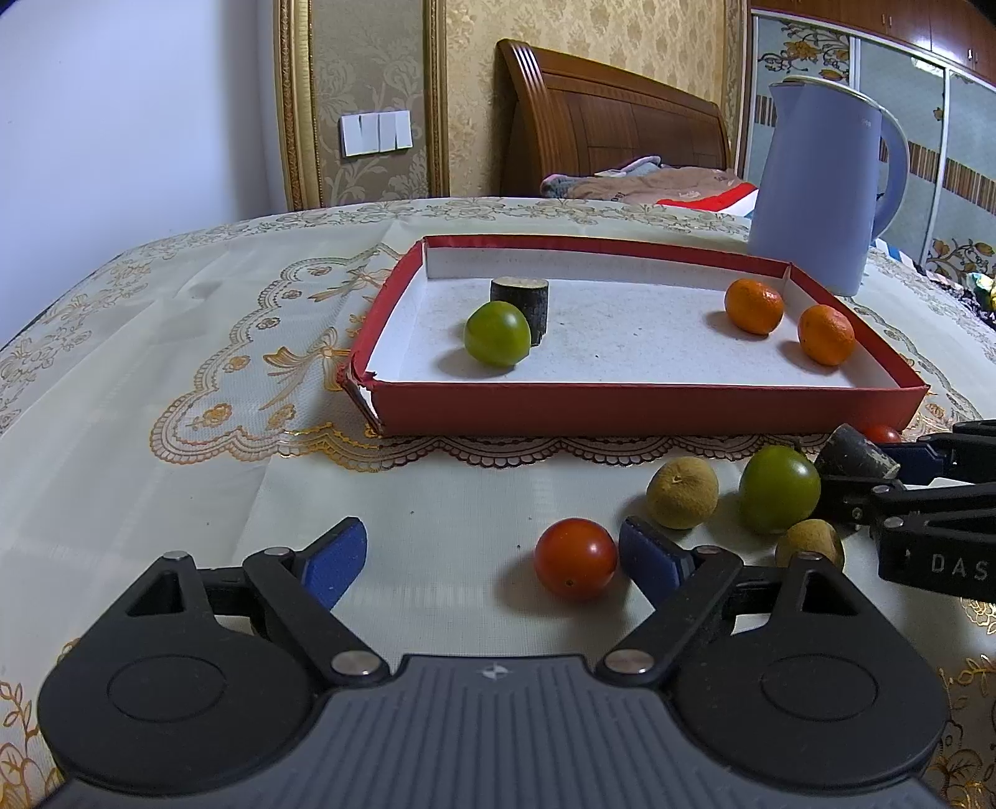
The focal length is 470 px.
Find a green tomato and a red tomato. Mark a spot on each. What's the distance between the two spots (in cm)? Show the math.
Green tomato: at (496, 332), depth: about 22.9 cm
Red tomato: at (576, 557), depth: about 13.2 cm
Gap across the image: about 8.6 cm
Depth gap = 22.9 - 13.2 = 9.7 cm
Distance = sqrt(gap across the image^2 + depth gap^2) = sqrt(8.6^2 + 9.7^2) = 13.0 cm
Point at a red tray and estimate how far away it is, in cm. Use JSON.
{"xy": [641, 352], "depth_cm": 26.2}
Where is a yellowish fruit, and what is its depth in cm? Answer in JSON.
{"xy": [683, 493], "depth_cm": 15.4}
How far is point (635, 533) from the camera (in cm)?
12.8
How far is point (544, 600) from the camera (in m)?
0.141
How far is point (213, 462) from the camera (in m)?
0.187
